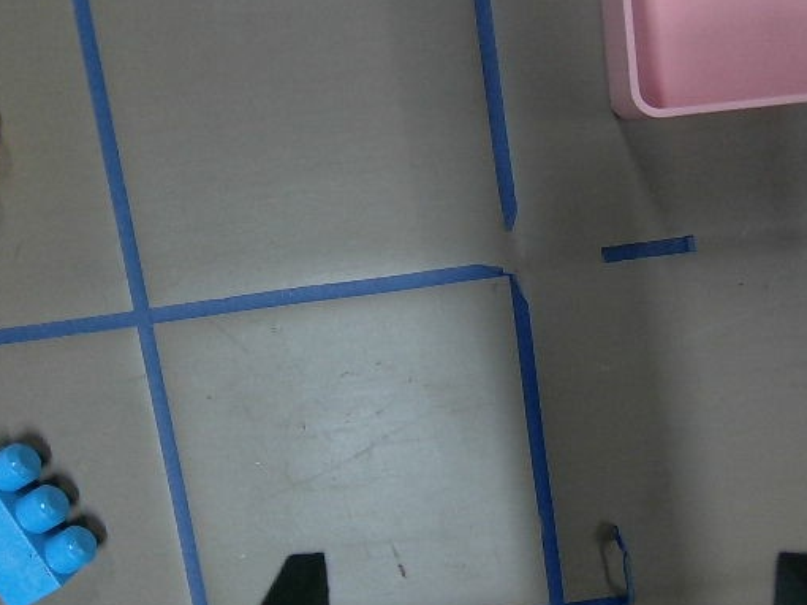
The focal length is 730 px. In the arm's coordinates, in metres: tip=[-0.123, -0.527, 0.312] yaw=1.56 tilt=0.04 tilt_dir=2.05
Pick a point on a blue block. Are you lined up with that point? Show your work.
Blue block: at (32, 555)
Going straight down, the gripper lands at: (505, 343)
Gap right in the image: about -0.300 m
Gap up in the image: about -0.122 m
Image right, in the arm's axes = (cos(yaw), sin(yaw)) = (cos(1.56), sin(1.56)) = (0.011, 1.000)
Image up, in the arm's axes = (-sin(yaw), cos(yaw)) = (-1.000, 0.011)
Move = gap right * image right + gap up * image up = -0.300 * (0.011, 1.000) + (-0.122) * (-1.000, 0.011) = (0.119, -0.301) m
Goal = tip + move = (-0.123, -0.527) + (0.119, -0.301) = (-0.004, -0.828) m
Length of the move = sqrt(0.119^2 + (-0.301)^2) = 0.324 m
Lined up (within 0.02 m)? 0.324 >= 0.02, so no
